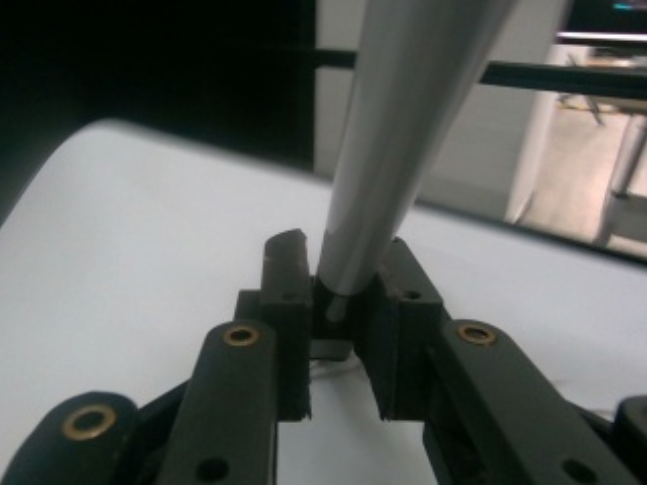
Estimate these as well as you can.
> Along the viewing direction, how far away is the whiteboard @ [98, 273] (cm)?
roughly 16.0 centimeters
> Distance from camera to the spot at pixel [251, 233]: does it exceed 10 centimeters? Return a boolean.
true
> The spot at pixel [87, 237] closer than 40 centimeters to the lens? Return a boolean.
true
> Could you check which is nearer to the camera, the spot at pixel [23, 63] or the spot at pixel [150, 352]?
the spot at pixel [150, 352]
